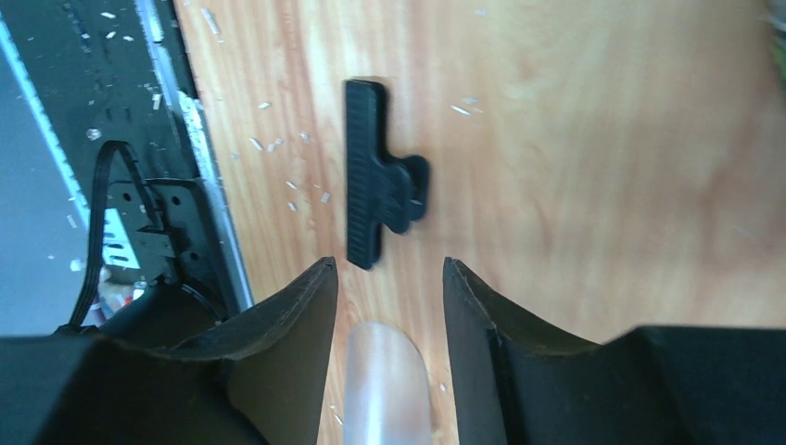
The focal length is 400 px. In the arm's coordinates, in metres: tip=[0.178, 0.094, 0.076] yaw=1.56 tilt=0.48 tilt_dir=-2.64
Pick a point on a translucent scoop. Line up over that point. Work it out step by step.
Translucent scoop: pixel (386, 387)
Where the gripper would land: (404, 210)
Error right in the image ≈ -0.014 m
Error up in the image ≈ -0.132 m
Image right, in the arm's axes = (cos(yaw), sin(yaw)) = (cos(1.56), sin(1.56)) = (0.011, 1.000)
Image up, in the arm's axes = (-sin(yaw), cos(yaw)) = (-1.000, 0.011)
Move = error right · image right + error up · image up = -0.014 · (0.011, 1.000) + (-0.132) · (-1.000, 0.011) = (0.132, -0.015) m
Target = tip + move = (0.178, 0.094) + (0.132, -0.015) = (0.310, 0.079) m
Length of the move = √(0.132² + (-0.015)²) = 0.133 m
Lined up before moving (within 0.02 m)? 0.133 ≥ 0.02, so no
